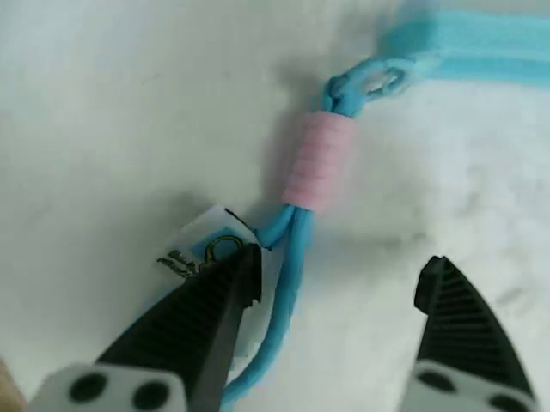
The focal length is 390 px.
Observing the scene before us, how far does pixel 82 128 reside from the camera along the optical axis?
14.9cm

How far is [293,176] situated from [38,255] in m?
0.11

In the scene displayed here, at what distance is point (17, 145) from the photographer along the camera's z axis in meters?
0.15

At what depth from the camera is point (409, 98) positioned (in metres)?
0.14

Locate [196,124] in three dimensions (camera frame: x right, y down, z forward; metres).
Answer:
(-0.034, -0.031, 0.149)

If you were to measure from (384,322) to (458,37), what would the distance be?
0.344 feet

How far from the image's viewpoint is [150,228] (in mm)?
151

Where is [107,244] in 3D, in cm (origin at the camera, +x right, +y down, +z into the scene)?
(-6.9, 1.5, 15.2)

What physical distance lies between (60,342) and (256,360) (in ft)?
0.26

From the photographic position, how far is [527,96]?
0.14 meters

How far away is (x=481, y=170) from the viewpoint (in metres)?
0.14

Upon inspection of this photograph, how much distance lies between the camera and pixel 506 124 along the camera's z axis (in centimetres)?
14.3

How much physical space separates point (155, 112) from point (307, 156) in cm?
6.1

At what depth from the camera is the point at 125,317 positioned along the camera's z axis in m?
0.15

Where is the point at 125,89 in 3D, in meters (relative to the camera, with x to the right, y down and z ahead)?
(-0.060, -0.044, 0.148)

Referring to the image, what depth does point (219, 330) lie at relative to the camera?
0.10m

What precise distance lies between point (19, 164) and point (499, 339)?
0.561ft

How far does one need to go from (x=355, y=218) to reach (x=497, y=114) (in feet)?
0.21
